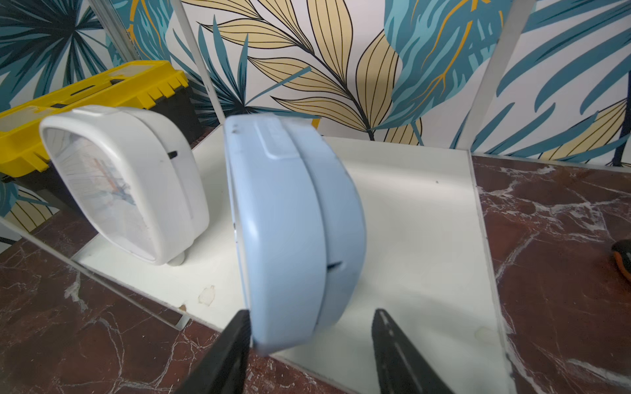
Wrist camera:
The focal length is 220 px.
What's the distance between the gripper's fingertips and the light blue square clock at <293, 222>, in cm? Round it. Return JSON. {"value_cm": 5}
